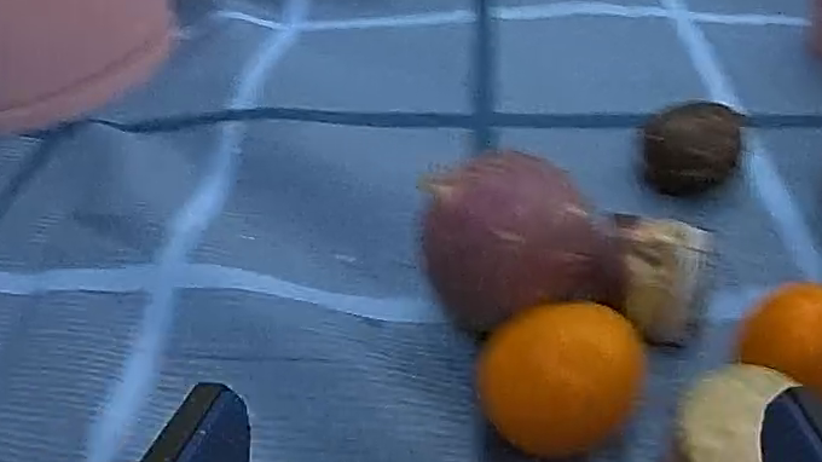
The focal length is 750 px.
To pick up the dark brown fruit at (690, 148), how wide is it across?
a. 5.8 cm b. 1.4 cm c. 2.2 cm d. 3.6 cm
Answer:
d.
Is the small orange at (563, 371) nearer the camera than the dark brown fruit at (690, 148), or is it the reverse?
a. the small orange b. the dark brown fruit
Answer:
a.
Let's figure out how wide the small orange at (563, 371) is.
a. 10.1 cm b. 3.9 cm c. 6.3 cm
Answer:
b.
